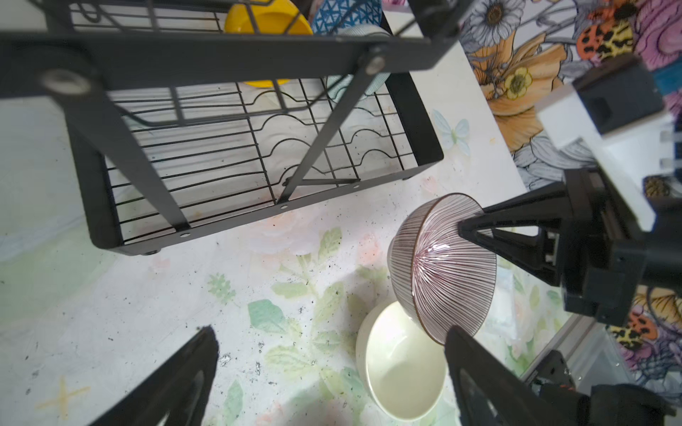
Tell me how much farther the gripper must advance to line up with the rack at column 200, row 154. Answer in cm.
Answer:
22.9 centimetres
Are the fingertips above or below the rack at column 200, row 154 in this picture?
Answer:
below
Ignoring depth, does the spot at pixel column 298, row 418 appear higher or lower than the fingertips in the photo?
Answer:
lower
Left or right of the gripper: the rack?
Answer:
left
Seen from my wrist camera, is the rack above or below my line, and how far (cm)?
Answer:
up: 0.8 centimetres
